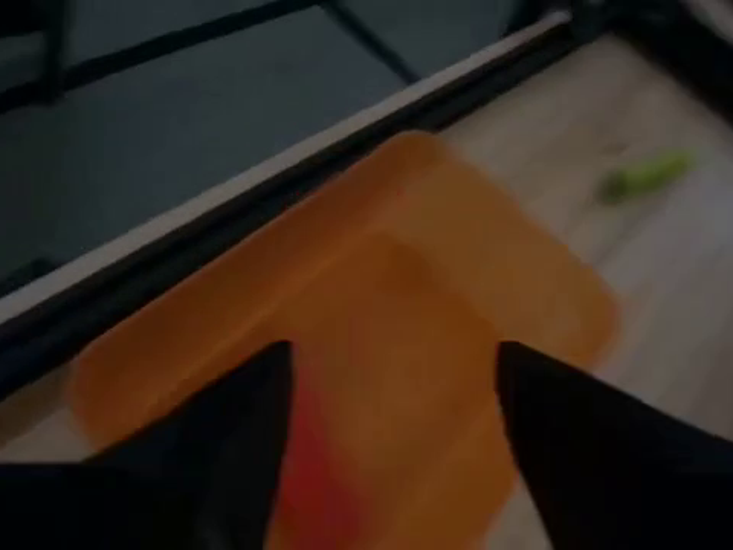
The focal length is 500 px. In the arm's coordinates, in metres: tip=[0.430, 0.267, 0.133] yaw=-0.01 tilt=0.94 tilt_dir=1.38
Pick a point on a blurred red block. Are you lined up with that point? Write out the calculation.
Blurred red block: at (313, 477)
Spot straight below the gripper: (306, 475)
Offset right in the picture ≈ 0.003 m
Offset up in the picture ≈ -0.001 m
Picture right, in the arm's axes = (cos(yaw), sin(yaw)) = (cos(-0.01), sin(-0.01)) = (1.000, -0.010)
Picture up, in the arm's axes = (-sin(yaw), cos(yaw)) = (0.010, 1.000)
Move = offset right × picture right + offset up × picture up = 0.003 × (1.000, -0.010) + (-0.001) × (0.010, 1.000) = (0.003, -0.001) m
New position = tip + move = (0.430, 0.267) + (0.003, -0.001) = (0.433, 0.266) m
Length of the move = √(0.003² + (-0.001)²) = 0.003 m
Lined up (within 0.02 m)? 0.003 < 0.02, so yes
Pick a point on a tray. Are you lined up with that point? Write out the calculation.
Tray: at (471, 307)
Spot straight below the gripper: (306, 475)
Offset right in the picture ≈ 0.082 m
Offset up in the picture ≈ 0.087 m
Picture right, in the arm's axes = (cos(yaw), sin(yaw)) = (cos(-0.01), sin(-0.01)) = (1.000, -0.010)
Picture up, in the arm's axes = (-sin(yaw), cos(yaw)) = (0.010, 1.000)
Move = offset right × picture right + offset up × picture up = 0.082 × (1.000, -0.010) + 0.087 × (0.010, 1.000) = (0.083, 0.086) m
New position = tip + move = (0.430, 0.267) + (0.083, 0.086) = (0.513, 0.353) m
Length of the move = √(0.083² + 0.086²) = 0.120 m
Lined up (within 0.02 m)? 0.120 ≥ 0.02, so no
